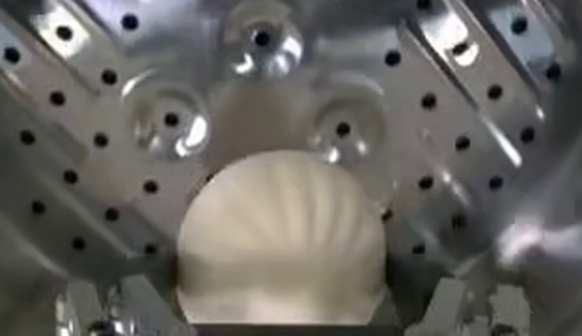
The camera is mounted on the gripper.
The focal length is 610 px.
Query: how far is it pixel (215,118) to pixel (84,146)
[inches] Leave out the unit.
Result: 2
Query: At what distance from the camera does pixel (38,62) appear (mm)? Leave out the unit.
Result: 233
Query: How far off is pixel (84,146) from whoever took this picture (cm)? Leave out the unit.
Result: 25
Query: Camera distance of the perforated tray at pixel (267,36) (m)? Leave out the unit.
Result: 0.24
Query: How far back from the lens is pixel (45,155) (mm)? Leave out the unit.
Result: 247
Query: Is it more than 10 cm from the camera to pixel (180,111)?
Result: yes
